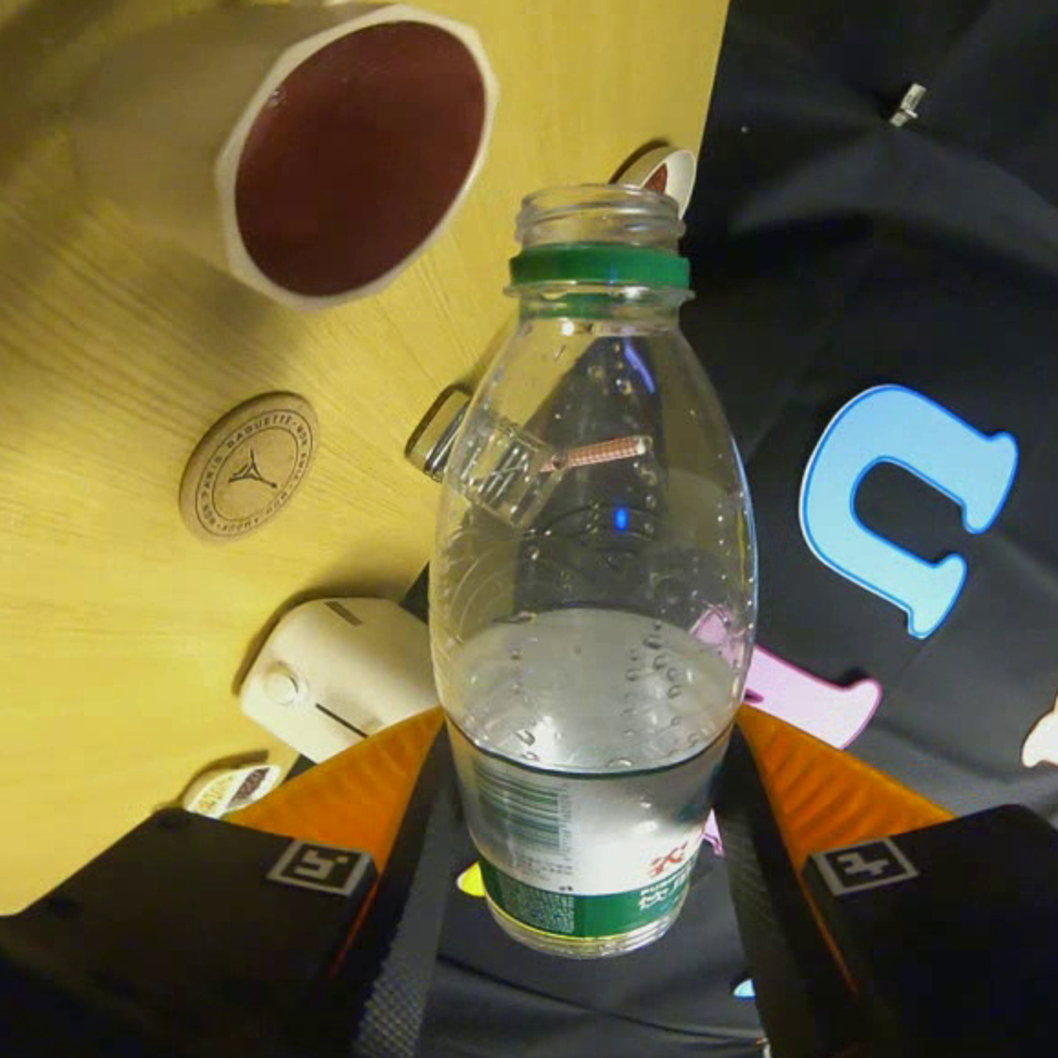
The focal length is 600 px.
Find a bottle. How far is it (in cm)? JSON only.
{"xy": [592, 578], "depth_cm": 8.9}
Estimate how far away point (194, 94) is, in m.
0.065
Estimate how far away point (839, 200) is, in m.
0.834
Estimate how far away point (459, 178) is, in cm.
13.3
